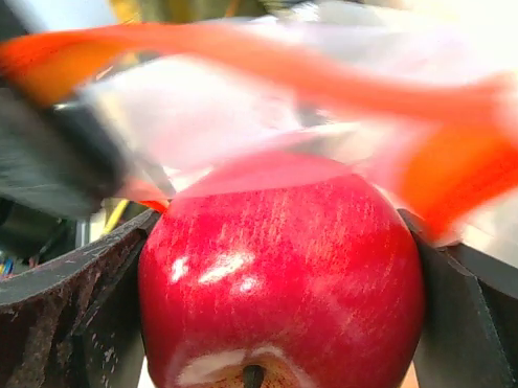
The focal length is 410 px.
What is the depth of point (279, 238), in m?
0.087
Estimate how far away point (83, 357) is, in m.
0.085
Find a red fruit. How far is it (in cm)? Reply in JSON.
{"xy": [279, 271], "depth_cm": 8.4}
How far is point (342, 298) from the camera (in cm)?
8.4
